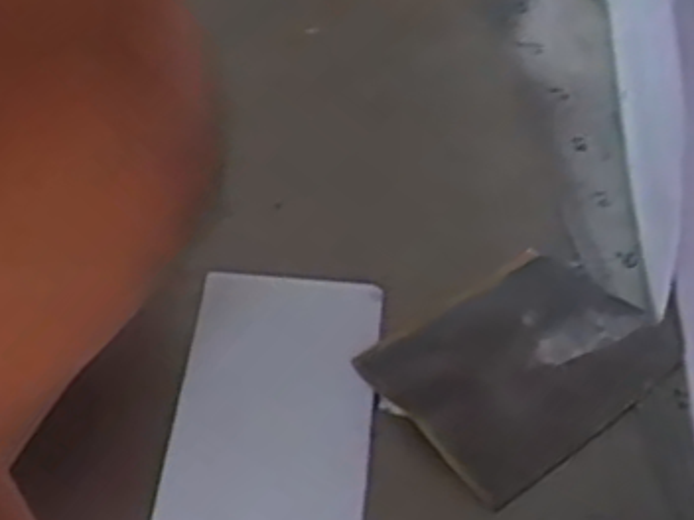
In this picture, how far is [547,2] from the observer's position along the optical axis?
0.425m

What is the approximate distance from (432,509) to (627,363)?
66 millimetres

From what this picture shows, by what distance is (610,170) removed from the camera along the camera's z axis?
0.363 metres

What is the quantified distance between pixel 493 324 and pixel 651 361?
0.042 m

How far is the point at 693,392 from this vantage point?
310mm

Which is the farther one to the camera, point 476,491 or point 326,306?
point 326,306

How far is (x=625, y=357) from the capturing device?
0.306 m

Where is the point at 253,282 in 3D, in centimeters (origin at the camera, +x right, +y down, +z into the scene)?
(-2.6, 0.6, 32.7)

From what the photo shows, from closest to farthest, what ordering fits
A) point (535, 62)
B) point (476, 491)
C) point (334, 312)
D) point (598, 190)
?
1. point (476, 491)
2. point (334, 312)
3. point (598, 190)
4. point (535, 62)

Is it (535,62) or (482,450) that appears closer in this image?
(482,450)

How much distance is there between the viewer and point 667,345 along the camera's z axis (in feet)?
1.035

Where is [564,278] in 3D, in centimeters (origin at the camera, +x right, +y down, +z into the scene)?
(6.1, 0.5, 33.0)

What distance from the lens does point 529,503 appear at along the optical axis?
0.287 meters

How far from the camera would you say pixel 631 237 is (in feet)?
1.127

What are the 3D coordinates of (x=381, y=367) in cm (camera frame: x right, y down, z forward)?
(0.9, 2.8, 30.6)

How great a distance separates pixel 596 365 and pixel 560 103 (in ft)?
0.376

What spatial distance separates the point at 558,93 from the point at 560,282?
3.32 inches

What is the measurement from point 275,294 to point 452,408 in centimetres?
6.3

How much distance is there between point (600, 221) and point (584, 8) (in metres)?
0.109

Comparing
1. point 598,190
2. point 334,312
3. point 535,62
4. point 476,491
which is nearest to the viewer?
point 476,491

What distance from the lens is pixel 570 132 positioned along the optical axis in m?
0.373

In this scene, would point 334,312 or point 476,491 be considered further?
point 334,312

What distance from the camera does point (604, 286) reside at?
0.328 m
